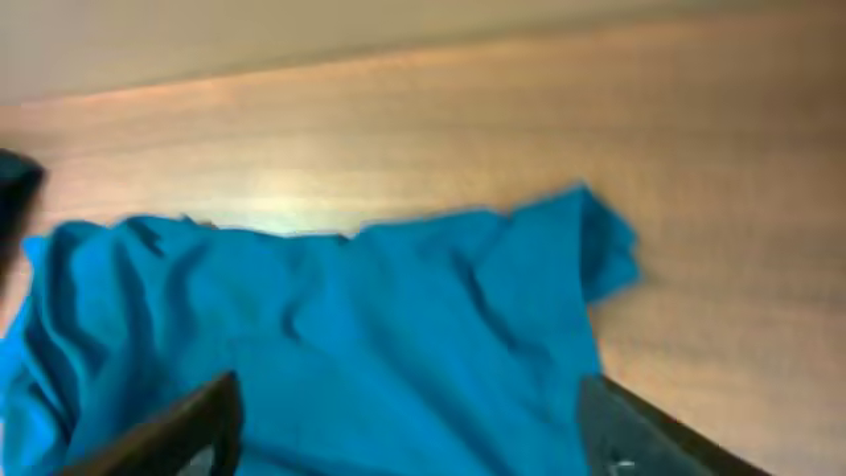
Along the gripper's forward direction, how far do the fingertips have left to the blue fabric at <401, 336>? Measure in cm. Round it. Roughly 20 centimetres.
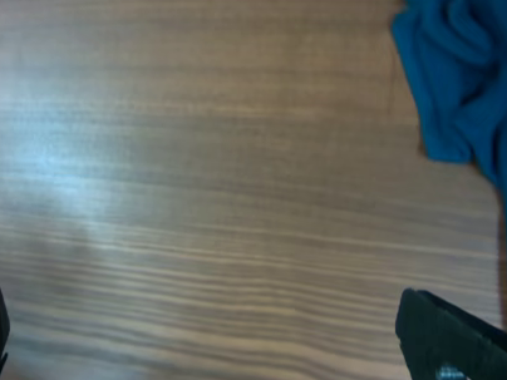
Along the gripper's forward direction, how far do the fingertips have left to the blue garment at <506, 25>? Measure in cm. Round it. Roughly 32 centimetres.
